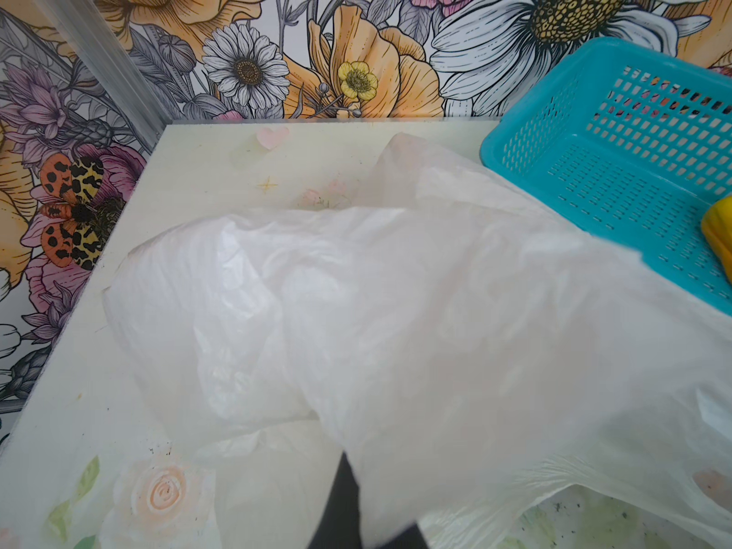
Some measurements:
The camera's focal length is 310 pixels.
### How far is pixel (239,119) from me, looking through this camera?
About 53.4 centimetres from the camera.

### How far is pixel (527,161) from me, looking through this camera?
About 38.3 centimetres from the camera.

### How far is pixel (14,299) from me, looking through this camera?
About 36.4 centimetres from the camera.

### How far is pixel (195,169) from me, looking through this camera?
About 46.4 centimetres from the camera.

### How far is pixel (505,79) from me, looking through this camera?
About 44.1 centimetres from the camera.

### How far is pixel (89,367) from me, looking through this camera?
About 34.8 centimetres from the camera.

